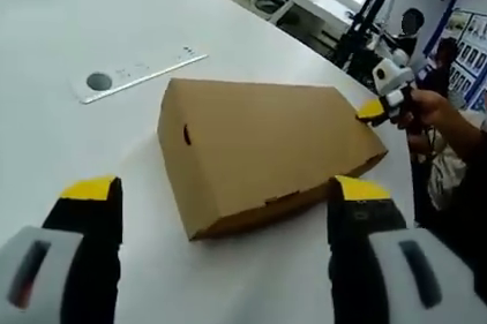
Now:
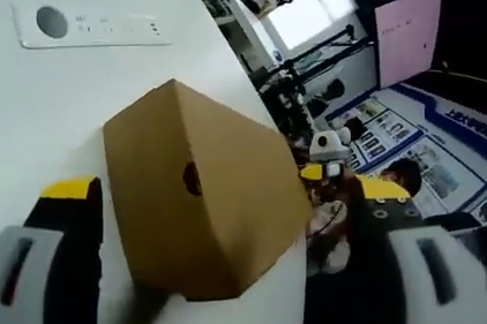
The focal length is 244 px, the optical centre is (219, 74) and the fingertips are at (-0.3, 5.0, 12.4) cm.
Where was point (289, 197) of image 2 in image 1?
[336, 140]
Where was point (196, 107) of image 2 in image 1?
[198, 92]
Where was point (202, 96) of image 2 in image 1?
[208, 81]
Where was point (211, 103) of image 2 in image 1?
[222, 84]
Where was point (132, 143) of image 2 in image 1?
[166, 133]
